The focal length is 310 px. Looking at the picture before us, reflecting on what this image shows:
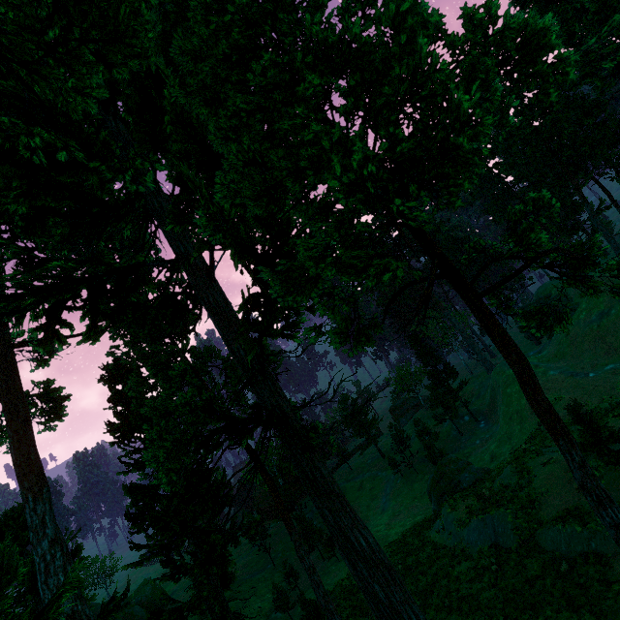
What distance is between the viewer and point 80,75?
457 centimetres

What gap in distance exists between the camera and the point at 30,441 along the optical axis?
18.7 m

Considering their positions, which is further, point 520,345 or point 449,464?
point 520,345

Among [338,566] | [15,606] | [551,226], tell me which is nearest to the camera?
[15,606]

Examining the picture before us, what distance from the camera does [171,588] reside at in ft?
182

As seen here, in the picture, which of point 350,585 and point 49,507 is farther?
point 350,585

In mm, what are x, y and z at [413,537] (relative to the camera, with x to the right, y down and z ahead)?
(9142, 20129, 27469)

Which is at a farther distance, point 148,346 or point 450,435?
point 450,435

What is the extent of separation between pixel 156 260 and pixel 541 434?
37.2m

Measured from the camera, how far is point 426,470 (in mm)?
43312

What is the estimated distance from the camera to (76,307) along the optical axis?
56.1 ft

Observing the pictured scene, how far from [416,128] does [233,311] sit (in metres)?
13.0

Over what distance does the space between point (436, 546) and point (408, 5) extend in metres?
29.8

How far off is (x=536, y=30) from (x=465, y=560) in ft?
80.7

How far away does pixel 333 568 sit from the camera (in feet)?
113

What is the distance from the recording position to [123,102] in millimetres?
14516

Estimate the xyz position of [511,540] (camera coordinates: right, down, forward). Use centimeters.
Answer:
(1069, 1223, 1648)

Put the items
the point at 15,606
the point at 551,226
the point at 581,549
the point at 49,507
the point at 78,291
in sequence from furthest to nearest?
the point at 551,226
the point at 15,606
the point at 49,507
the point at 78,291
the point at 581,549

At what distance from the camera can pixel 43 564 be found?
1586 centimetres

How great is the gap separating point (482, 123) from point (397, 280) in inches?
101

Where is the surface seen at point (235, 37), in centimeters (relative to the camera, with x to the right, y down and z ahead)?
(-187, -690, 784)

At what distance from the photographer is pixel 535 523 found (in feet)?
50.9

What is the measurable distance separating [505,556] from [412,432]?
44100 mm
